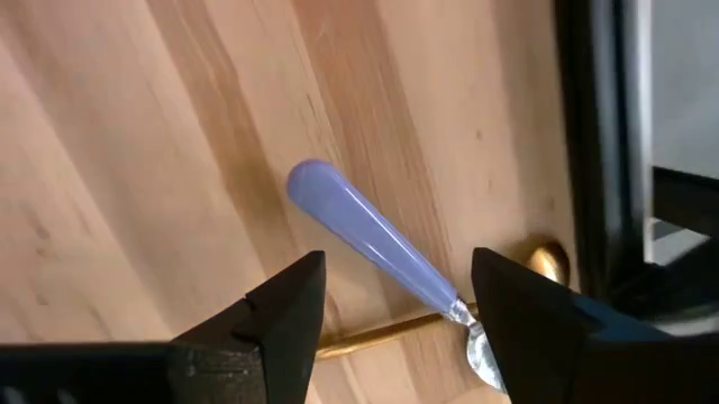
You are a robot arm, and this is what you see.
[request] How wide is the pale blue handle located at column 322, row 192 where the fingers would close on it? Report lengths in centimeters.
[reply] 1.6
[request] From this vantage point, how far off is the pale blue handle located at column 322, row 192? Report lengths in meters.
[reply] 0.129
